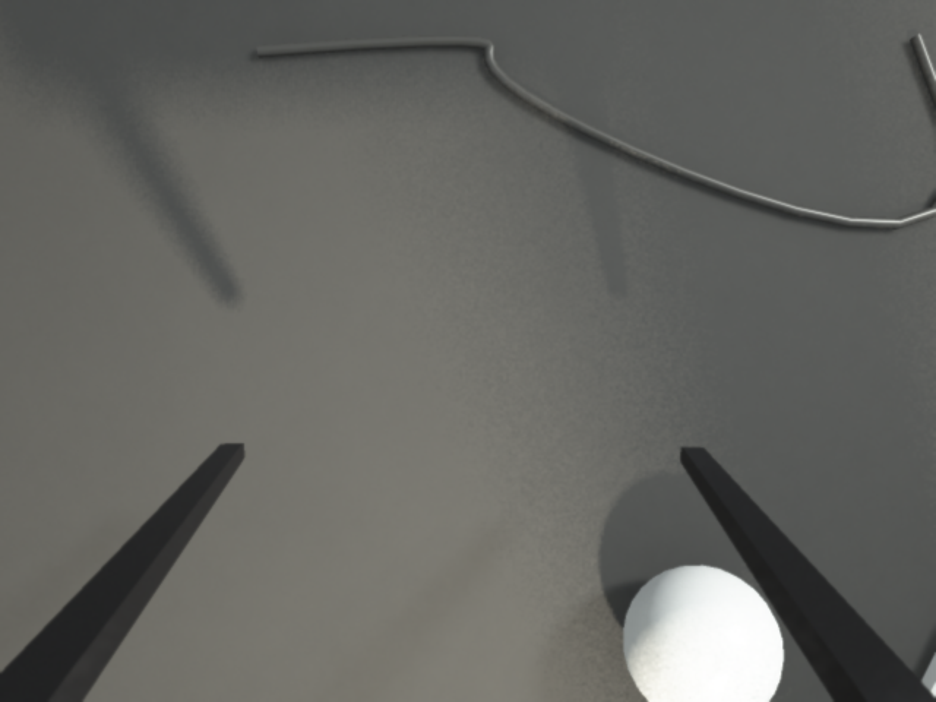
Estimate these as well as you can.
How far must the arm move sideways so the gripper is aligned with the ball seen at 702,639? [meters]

Probably 0.057 m right.

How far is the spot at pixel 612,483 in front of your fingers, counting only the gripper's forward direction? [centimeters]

4.1 cm forward.

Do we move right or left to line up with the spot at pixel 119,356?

The spot at pixel 119,356? left.

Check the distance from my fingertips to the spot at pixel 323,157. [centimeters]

approx 10.3 cm

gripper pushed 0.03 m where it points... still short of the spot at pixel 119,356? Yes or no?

yes

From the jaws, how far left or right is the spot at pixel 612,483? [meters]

Around 0.043 m right.

